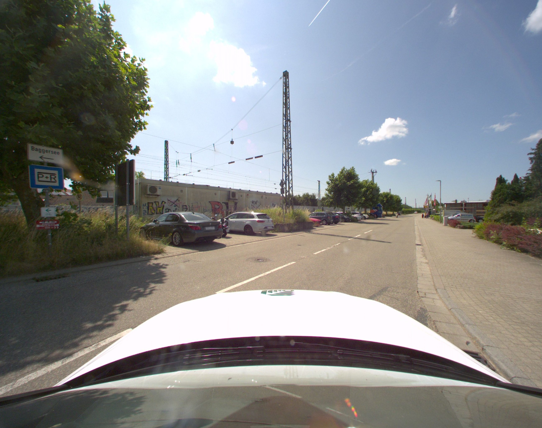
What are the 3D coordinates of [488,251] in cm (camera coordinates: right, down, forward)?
(847, 151, 801)

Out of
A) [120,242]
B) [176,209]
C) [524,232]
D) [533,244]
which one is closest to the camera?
[120,242]

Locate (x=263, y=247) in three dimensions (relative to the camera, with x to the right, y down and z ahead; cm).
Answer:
(-51, 147, 882)

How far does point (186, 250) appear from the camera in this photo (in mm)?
7587

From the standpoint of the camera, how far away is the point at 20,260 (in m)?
4.84

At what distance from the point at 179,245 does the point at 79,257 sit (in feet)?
10.4

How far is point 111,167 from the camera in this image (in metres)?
8.45

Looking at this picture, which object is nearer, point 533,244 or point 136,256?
point 136,256

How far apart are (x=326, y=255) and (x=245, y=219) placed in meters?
6.81

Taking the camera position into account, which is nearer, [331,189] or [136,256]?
[136,256]

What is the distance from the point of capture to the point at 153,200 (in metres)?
13.7

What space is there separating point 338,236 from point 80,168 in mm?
12864

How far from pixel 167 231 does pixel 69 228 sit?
9.05 feet

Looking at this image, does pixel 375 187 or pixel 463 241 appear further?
pixel 375 187

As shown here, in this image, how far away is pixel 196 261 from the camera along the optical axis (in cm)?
630

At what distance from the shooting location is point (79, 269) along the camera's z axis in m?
5.18

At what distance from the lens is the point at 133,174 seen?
6.90 metres

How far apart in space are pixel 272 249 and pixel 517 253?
9.27 meters

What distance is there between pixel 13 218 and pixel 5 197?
9.33 ft

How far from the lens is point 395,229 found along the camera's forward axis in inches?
716

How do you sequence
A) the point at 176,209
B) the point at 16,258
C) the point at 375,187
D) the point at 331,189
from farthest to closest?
the point at 375,187 → the point at 331,189 → the point at 176,209 → the point at 16,258

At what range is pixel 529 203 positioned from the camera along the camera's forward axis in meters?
17.2

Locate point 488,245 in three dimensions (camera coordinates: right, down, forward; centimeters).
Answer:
(1010, 152, 959)
